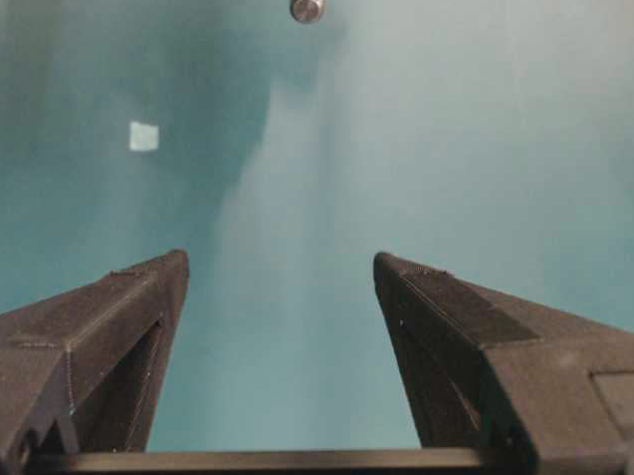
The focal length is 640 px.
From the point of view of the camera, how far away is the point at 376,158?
0.924 feet

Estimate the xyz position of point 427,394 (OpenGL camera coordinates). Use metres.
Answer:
(0.023, -0.033, -0.134)

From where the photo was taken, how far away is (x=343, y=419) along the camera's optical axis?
0.815 ft

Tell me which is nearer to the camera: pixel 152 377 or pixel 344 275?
pixel 152 377

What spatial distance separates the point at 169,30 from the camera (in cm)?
27.8

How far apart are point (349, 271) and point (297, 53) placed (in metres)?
0.102

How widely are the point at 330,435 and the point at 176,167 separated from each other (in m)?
0.123

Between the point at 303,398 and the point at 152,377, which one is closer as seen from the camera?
the point at 152,377

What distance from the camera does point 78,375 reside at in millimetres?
93

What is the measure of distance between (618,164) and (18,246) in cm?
27.0

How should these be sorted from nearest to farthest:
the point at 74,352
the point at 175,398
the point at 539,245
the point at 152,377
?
the point at 74,352
the point at 152,377
the point at 175,398
the point at 539,245

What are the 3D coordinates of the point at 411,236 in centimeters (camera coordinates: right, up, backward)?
(4.0, 0.0, -27.5)

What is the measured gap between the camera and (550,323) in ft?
0.348

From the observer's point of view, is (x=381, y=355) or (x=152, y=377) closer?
(x=152, y=377)

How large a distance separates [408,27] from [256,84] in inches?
3.21

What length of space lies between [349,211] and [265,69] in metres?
0.074

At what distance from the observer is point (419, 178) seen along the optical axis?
0.930 feet

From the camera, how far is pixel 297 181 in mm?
271

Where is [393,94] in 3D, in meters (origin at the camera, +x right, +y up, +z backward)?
(0.035, 0.065, -0.293)

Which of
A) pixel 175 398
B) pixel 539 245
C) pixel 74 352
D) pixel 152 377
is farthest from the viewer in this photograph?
pixel 539 245

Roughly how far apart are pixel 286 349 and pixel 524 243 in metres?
0.117

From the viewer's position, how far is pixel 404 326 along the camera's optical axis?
0.145m

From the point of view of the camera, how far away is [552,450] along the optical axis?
75 millimetres
